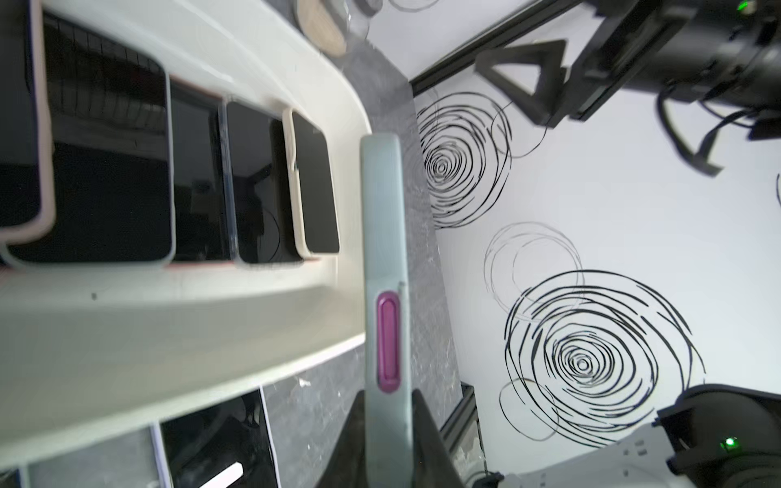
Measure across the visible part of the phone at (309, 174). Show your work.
Actual span ~ 14.7 cm
Edge pixels: (303, 116), (319, 255)
Span in pixels = sqrt((319 - 303)**2 + (255 - 116)**2) = 140 px
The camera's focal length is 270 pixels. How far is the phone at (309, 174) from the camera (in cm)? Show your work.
Depth = focal length * actual span / span in pixels = 270 * 14.7 / 140 = 28.4 cm
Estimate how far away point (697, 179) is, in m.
0.46
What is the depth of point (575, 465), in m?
0.28
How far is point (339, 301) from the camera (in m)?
0.32
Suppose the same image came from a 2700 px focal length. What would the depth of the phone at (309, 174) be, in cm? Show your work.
Depth = focal length * actual span / span in pixels = 2700 * 14.7 / 140 = 283.5 cm
